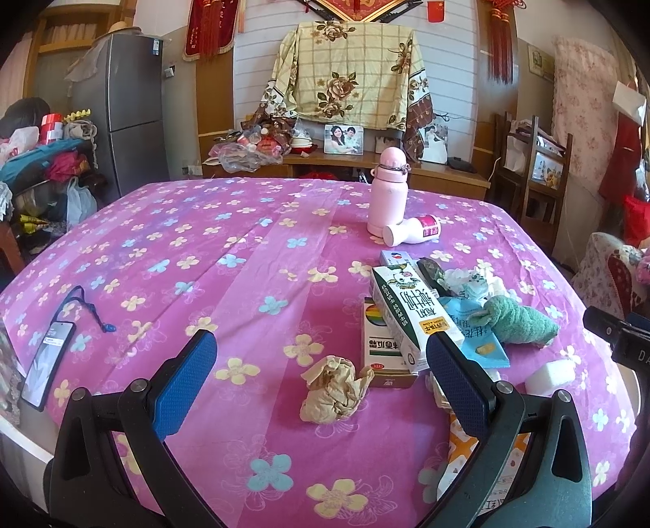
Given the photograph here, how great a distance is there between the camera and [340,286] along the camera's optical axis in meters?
0.342

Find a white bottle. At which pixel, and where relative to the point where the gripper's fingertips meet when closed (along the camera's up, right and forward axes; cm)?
(412, 234), offset (8.9, 16.2, 29.3)

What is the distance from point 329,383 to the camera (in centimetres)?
18.4

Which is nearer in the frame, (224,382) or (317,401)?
(317,401)

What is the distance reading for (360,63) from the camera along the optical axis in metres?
1.155

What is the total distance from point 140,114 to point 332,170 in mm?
1412

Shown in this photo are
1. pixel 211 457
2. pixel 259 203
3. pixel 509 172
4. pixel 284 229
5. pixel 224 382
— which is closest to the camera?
pixel 211 457

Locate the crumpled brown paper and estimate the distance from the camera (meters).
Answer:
[334,390], 0.178 meters

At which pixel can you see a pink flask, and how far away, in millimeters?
(388, 195), 416 millimeters

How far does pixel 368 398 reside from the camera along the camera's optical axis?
204mm

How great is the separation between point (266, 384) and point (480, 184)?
62.48 inches

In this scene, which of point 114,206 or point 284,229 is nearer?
point 284,229

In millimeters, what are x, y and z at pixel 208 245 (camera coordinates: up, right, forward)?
(38, -212, 433)

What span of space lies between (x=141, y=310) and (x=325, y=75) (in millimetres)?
1600

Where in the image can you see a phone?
(47, 362)

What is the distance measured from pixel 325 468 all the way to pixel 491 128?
6.599ft

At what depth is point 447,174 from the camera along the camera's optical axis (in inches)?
50.93

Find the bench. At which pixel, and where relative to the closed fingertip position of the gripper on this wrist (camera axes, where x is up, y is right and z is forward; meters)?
(228, 244), offset (0.073, -0.171, 0.304)

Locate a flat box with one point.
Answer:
(384,353)

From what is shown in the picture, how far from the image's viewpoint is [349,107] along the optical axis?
4.436 feet

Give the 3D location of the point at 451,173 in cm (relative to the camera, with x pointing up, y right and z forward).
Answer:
(56.0, 79.3, 130.6)

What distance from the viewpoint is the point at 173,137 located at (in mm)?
1673

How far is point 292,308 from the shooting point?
0.305m
